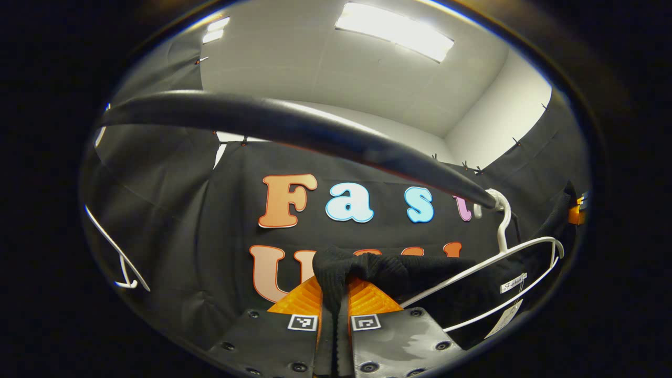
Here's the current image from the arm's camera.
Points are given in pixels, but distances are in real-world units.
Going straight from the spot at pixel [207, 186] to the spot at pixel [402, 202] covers 40 in.
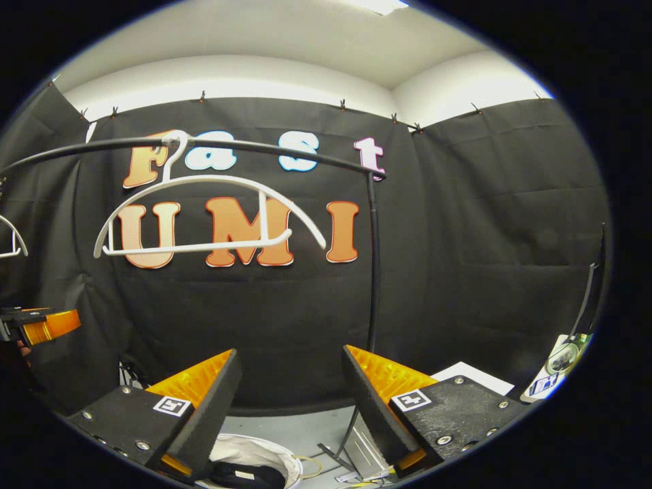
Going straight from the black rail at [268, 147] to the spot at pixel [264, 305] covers 29 in.
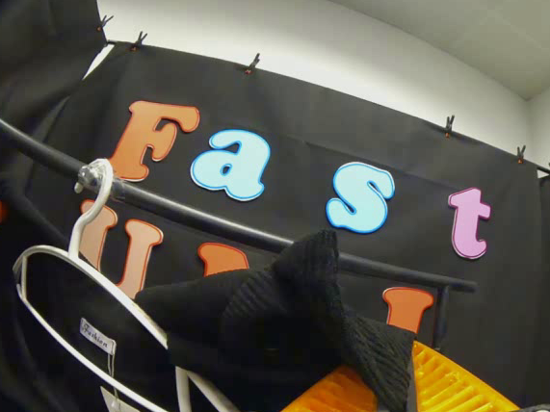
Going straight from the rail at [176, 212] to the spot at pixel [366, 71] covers 74 in.
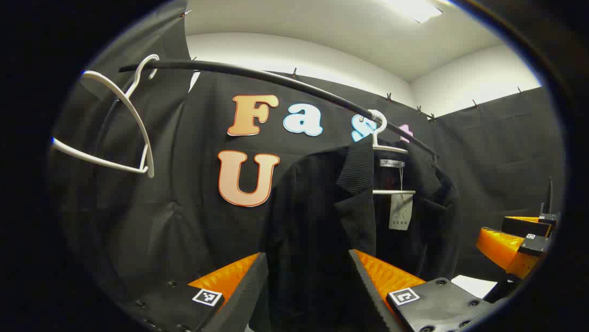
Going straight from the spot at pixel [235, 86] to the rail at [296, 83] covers 36 in.
